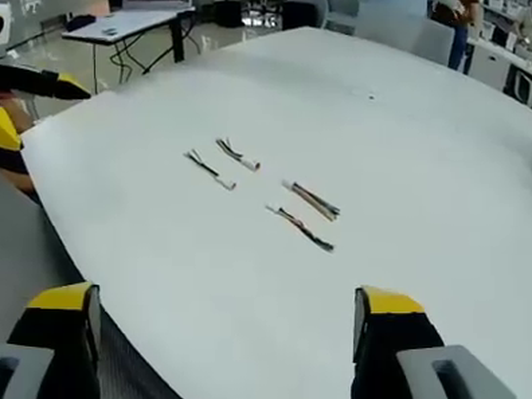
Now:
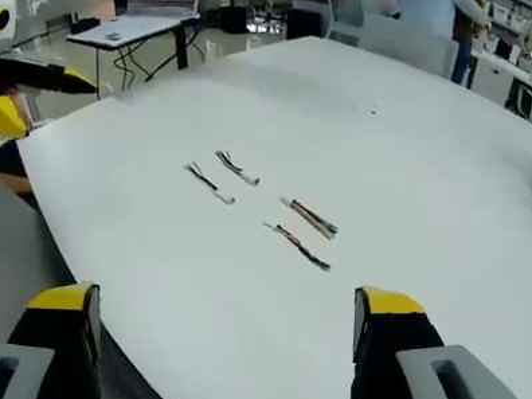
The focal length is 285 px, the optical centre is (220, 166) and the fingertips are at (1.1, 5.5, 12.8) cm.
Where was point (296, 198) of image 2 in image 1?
[296, 181]
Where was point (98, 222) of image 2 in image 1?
[96, 216]
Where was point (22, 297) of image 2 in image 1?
[25, 290]
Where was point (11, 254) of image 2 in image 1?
[12, 248]
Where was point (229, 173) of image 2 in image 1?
[229, 160]
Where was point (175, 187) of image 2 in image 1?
[174, 175]
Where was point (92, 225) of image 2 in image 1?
[89, 220]
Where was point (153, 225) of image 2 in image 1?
[154, 213]
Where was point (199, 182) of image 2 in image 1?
[199, 168]
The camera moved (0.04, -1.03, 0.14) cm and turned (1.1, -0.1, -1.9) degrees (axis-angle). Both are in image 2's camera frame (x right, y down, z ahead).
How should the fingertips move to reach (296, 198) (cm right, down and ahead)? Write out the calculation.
Same point in image 1: (296, 181)
Lens distortion: small
Without the rotation = (296, 181) rotated by (-1.1, 0.1, 1.9) degrees = (296, 189)
Parallax in y = 189 - 198 = -9 px, too small to triangulate
Depth by eye ≈ 34.4 cm
Right of the camera ≈ 9.4 cm
Down from the camera ≈ 4.0 cm
From the fingertips = (right, down, depth) - fingertips = (9.4, 4.0, 34.4) - (1.1, 5.5, 12.8) = (8.3, -1.5, 21.6) cm
Would closing now pinch that exact spot? no
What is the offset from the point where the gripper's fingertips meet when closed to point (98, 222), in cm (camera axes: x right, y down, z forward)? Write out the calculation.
Same point in image 1: (96, 216)
Lens distortion: too large to triangulate
Depth by eye ≈ 31.9 cm
Right of the camera ≈ -14.8 cm
Down from the camera ≈ 6.8 cm
From the fingertips = (right, down, depth) - fingertips = (-14.8, 6.8, 31.9) - (1.1, 5.5, 12.8) = (-15.9, 1.3, 19.1) cm
Would closing now pinch that exact spot? no
